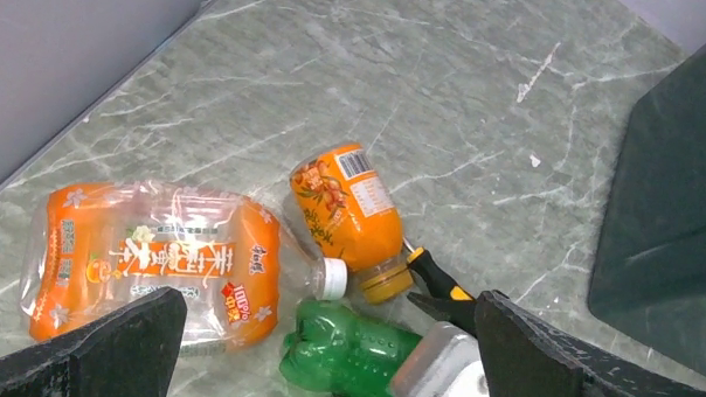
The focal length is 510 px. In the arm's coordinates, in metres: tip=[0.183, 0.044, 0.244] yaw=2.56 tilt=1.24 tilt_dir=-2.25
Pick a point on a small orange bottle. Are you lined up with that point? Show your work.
Small orange bottle: at (345, 203)
Spot straight below the gripper: (251, 365)
Gap right in the picture ≈ 0.052 m
Gap up in the picture ≈ 0.108 m
Picture right, in the arm's axes = (cos(yaw), sin(yaw)) = (cos(2.56), sin(2.56)) = (-0.836, 0.549)
Picture up, in the arm's axes = (-sin(yaw), cos(yaw)) = (-0.549, -0.836)
Move = gap right * picture right + gap up * picture up = 0.052 * (-0.836, 0.549) + 0.108 * (-0.549, -0.836) = (-0.103, -0.062) m
Target = tip + move = (0.183, 0.044) + (-0.103, -0.062) = (0.080, -0.018) m
Distance to move = sqrt((-0.103)^2 + (-0.062)^2) = 0.120 m
Lined up (within 0.02 m)? 0.120 >= 0.02, so no
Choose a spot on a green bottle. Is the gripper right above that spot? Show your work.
Green bottle: at (345, 349)
Spot straight below the gripper: (251, 365)
Gap right in the picture ≈ 0.056 m
Gap up in the picture ≈ 0.008 m
Picture right, in the arm's axes = (cos(yaw), sin(yaw)) = (cos(2.56), sin(2.56)) = (-0.836, 0.549)
Picture up, in the arm's axes = (-sin(yaw), cos(yaw)) = (-0.549, -0.836)
Move = gap right * picture right + gap up * picture up = 0.056 * (-0.836, 0.549) + 0.008 * (-0.549, -0.836) = (-0.051, 0.024) m
Target = tip + move = (0.183, 0.044) + (-0.051, 0.024) = (0.132, 0.068) m
Distance to move = sqrt((-0.051)^2 + 0.024^2) = 0.056 m
Lined up (within 0.02 m)? 0.056 >= 0.02, so no
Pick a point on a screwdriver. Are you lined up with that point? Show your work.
Screwdriver: at (442, 285)
Spot straight below the gripper: (251, 365)
Gap right in the picture ≈ 0.142 m
Gap up in the picture ≈ 0.065 m
Picture right, in the arm's axes = (cos(yaw), sin(yaw)) = (cos(2.56), sin(2.56)) = (-0.836, 0.549)
Picture up, in the arm's axes = (-sin(yaw), cos(yaw)) = (-0.549, -0.836)
Move = gap right * picture right + gap up * picture up = 0.142 * (-0.836, 0.549) + 0.065 * (-0.549, -0.836) = (-0.154, 0.024) m
Target = tip + move = (0.183, 0.044) + (-0.154, 0.024) = (0.029, 0.068) m
Distance to move = sqrt((-0.154)^2 + 0.024^2) = 0.156 m
Lined up (within 0.02 m)? 0.156 >= 0.02, so no
